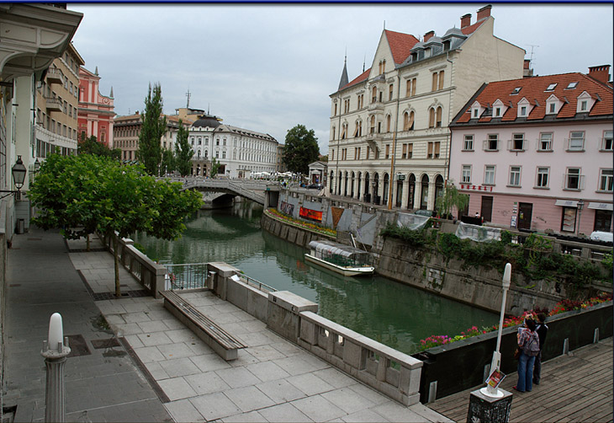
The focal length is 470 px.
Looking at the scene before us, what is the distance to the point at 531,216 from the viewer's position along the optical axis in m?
35.4

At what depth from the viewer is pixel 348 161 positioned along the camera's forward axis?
206 ft

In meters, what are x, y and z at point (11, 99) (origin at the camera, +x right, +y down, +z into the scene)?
(-12.61, -4.75, 20.00)

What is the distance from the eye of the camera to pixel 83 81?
6923 centimetres

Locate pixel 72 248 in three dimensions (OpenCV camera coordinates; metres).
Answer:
(-12.66, 2.02, 25.35)

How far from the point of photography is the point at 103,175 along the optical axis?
1484 centimetres

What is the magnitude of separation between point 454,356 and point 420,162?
3955 cm

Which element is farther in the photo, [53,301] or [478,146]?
[478,146]

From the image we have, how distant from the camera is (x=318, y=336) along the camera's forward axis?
1127 cm

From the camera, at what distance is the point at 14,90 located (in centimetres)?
2395

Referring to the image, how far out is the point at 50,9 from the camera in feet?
28.0

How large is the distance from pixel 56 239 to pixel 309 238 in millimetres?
24123

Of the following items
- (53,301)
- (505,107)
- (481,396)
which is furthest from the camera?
(505,107)

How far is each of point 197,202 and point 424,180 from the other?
34.3m

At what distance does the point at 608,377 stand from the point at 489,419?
527 centimetres

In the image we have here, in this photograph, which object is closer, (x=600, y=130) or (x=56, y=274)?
(x=56, y=274)

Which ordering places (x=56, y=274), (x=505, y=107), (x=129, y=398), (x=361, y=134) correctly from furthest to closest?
(x=361, y=134)
(x=505, y=107)
(x=56, y=274)
(x=129, y=398)

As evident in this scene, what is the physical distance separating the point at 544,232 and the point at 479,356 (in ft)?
76.7

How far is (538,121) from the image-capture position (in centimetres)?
3446

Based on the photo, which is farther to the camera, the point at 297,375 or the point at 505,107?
the point at 505,107

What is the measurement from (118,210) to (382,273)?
23925 mm

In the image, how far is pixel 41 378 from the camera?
9352mm

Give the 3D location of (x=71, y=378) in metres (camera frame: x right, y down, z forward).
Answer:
(-4.69, 3.33, 9.36)
